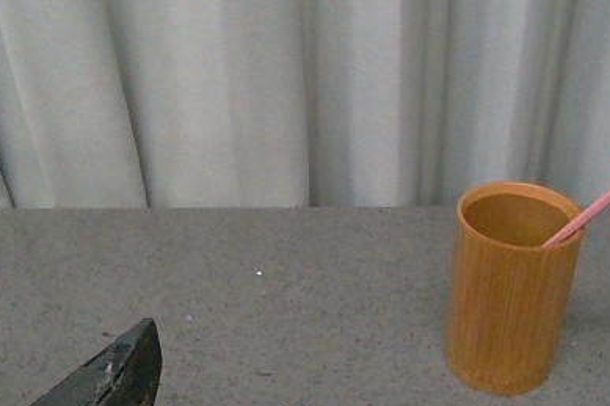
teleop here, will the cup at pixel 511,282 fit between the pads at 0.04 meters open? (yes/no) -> No.
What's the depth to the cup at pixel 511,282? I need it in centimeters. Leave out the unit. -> 38.5
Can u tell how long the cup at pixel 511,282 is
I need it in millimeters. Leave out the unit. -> 148
